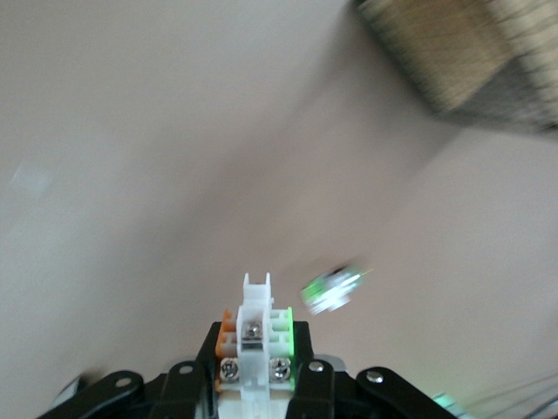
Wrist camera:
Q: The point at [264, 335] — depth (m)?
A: About 0.128 meters.
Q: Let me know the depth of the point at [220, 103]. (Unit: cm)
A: Its depth is about 33.6 centimeters.
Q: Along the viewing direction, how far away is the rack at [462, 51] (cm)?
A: Approximately 28.9 centimeters.
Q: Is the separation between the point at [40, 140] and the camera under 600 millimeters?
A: yep
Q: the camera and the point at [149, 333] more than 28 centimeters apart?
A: yep
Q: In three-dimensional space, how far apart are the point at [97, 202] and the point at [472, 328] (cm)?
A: approx 54.5 centimeters
